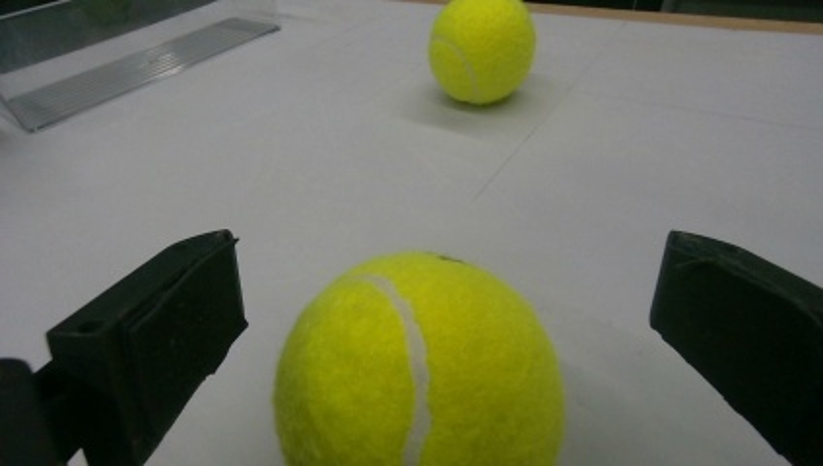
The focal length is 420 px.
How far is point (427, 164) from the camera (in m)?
0.233
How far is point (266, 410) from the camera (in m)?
0.137
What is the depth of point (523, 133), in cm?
24.8
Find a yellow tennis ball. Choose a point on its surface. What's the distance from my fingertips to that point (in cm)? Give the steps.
Where the fingertips would meet: pixel (444, 257), depth: about 11.2 cm
Yellow tennis ball: pixel (482, 41), depth: about 23.4 cm
Forward = object depth - fingertip depth = 23.4 - 11.2 = 12.2 cm
Right of the fingertips: about 3.1 cm
Down from the fingertips: about -11.3 cm
Total distance = sqrt(forward^2 + right^2 + down^2) = sqrt(12.2^2 + 3.1^2 + (-11.3)^2) = 16.9 cm
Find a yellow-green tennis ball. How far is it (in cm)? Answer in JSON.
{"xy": [418, 383], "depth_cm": 7.5}
